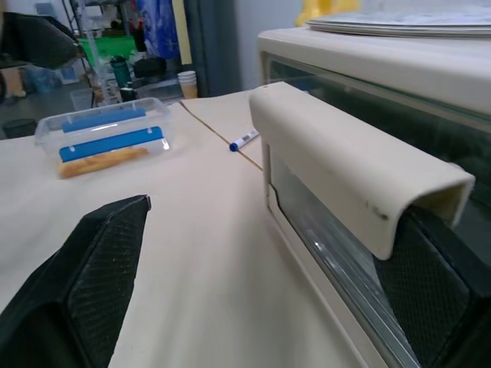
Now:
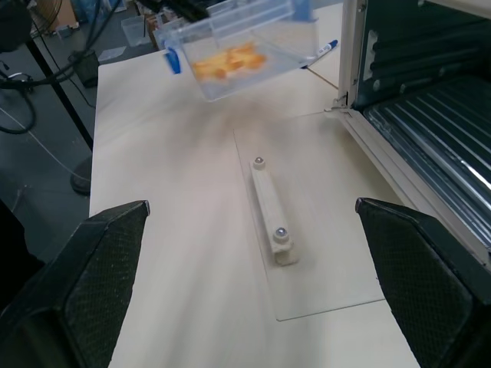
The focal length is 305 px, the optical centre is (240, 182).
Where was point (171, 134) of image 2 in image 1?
[52, 236]
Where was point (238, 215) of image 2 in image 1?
out of view
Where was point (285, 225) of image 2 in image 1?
out of view
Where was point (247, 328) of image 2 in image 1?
out of view
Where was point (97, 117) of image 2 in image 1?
out of view
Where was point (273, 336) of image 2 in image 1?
out of view
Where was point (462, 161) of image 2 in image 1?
hidden
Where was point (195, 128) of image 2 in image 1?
hidden
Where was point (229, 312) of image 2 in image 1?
out of view
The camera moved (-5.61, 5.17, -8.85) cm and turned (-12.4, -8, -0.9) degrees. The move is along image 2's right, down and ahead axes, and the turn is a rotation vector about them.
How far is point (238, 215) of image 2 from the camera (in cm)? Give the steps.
Match in image 1: out of view, so can't triangulate
Depth by eye ≈ 30.9 cm
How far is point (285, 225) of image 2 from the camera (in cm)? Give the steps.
Match in image 1: out of view, so can't triangulate
Depth by eye ≈ 27.7 cm
